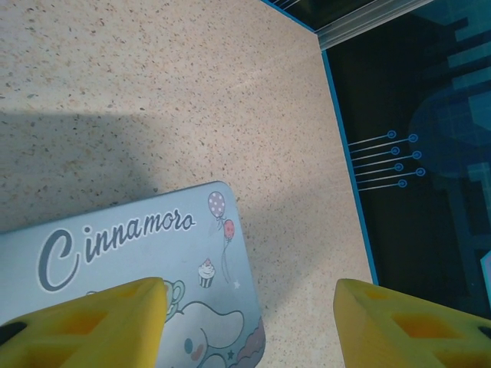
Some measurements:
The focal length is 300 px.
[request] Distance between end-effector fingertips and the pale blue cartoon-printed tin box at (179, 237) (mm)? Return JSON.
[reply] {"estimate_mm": 83}
